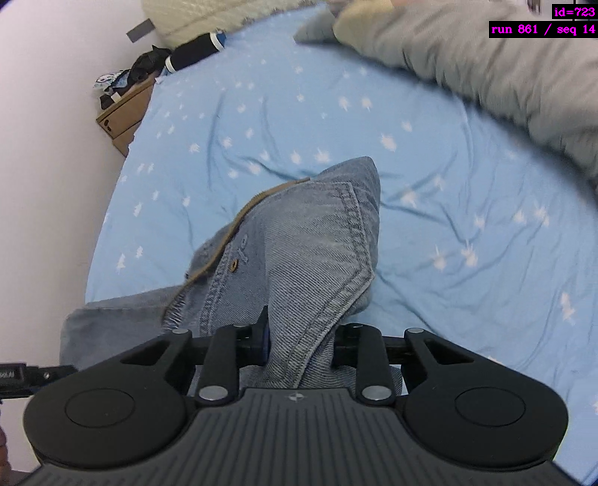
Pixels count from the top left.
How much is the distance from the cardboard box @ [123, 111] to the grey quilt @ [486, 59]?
around 1420 mm
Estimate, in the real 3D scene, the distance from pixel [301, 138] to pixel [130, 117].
around 1118 mm
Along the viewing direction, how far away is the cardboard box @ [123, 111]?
around 1055 mm
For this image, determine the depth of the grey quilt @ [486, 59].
around 292 mm
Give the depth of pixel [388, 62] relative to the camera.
around 493 mm
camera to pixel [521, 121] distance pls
around 311 mm
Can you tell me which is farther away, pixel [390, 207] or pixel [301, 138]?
pixel [301, 138]
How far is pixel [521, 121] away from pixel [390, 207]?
around 291 mm
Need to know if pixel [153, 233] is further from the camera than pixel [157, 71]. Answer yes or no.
no
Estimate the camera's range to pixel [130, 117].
around 1093 mm
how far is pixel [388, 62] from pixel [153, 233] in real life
around 607 mm
